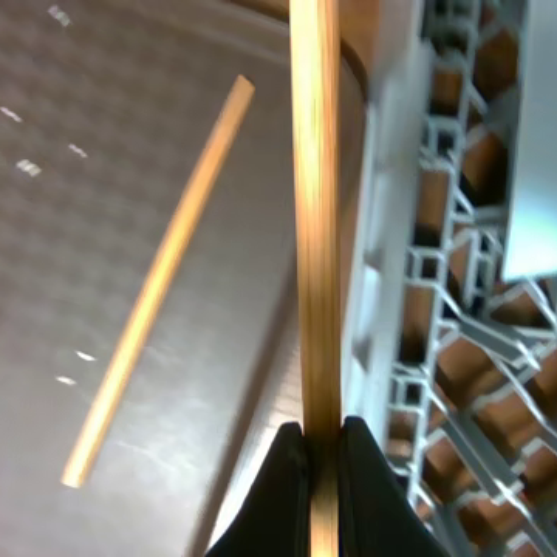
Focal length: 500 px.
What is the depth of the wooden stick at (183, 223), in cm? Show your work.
Actual size: about 24.5 cm
Endpoints: (69, 485), (246, 79)
Size in pixels = sqrt((246 - 69)^2 + (485 - 79)^2) = 443 px
Depth = focal length * actual size / size in pixels = 500 * 24.5 / 443 = 27.7 cm
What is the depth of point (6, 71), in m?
0.266
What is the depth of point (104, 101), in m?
0.267
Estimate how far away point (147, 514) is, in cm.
28.2
